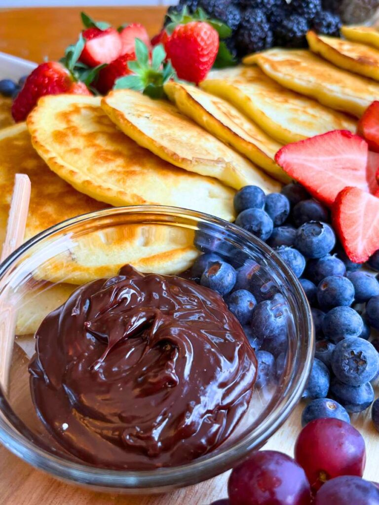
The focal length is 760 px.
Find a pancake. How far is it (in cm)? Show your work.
Position in the image: (115, 160)
Opposite edges: (28, 117), (233, 217)
Apparent span = √((233 − 28)² + (217 − 117)²) = 228 px
True span ≈ 9.4 cm
Depth = focal length × true span / apparent span = 760 × 9.4 / 228 = 31.3 cm
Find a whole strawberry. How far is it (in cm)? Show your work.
Position in the image: (45, 86)
Opposite edges: (12, 107), (70, 74)
Apparent span = √((70 − 12)² + (107 − 74)²) = 67 px
True span ≈ 3.3 cm
Depth = focal length × true span / apparent span = 760 × 3.3 / 67 = 37.4 cm
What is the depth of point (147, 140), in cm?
31.2
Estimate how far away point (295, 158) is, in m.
0.320
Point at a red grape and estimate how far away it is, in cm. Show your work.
Position in the image: (330, 450)
Opposite edges: (294, 451), (365, 450)
Apparent span = √((365 − 294)² + (451 − 450)²) = 71 px
True span ≈ 2.2 cm
Depth = focal length × true span / apparent span = 760 × 2.2 / 71 = 23.5 cm
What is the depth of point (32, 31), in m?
0.482
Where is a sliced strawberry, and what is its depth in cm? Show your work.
Position in the image: (326, 163)
Opposite edges: (276, 161), (366, 163)
Apparent span = √((366 − 276)² + (163 − 161)²) = 90 px
True span ≈ 3.9 cm
Depth = focal length × true span / apparent span = 760 × 3.9 / 90 = 32.9 cm
